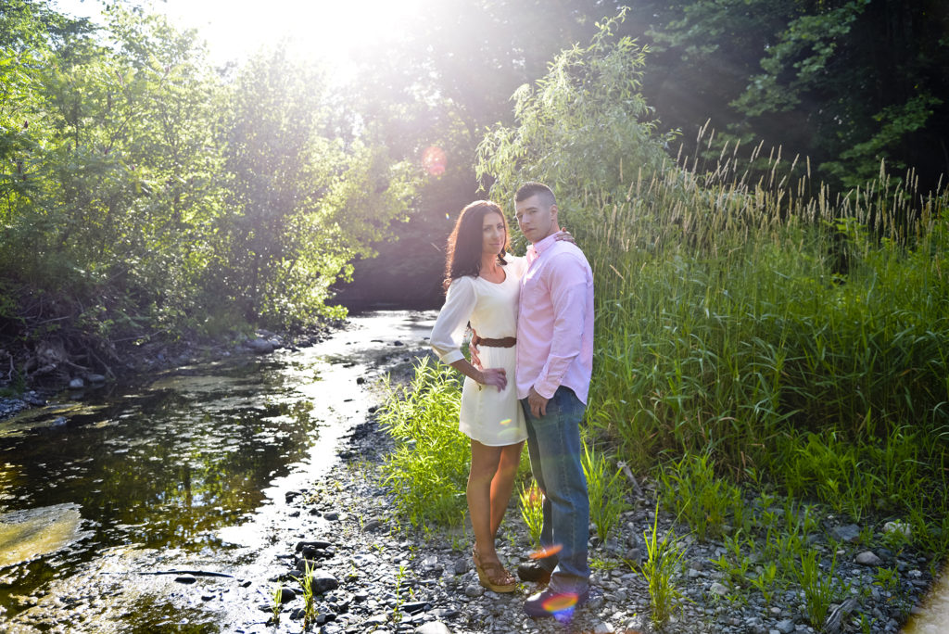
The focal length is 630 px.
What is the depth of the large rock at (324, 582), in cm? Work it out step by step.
Opposite edges: (311, 583), (339, 583)
Physical size ≈ 16.4 cm
Size in pixels = 339 − 311 = 28 px
Depth = focal length × physical size / size in pixels = 630 × 16.4 / 28 = 369.0 cm
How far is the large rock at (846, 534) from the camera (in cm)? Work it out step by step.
Opposite edges: (830, 535), (860, 532)
Physical size ≈ 16.1 cm
Size in pixels = √((860 − 830)² + (535 − 532)²) = 30 px
Depth = focal length × physical size / size in pixels = 630 × 16.1 / 30 = 338.1 cm
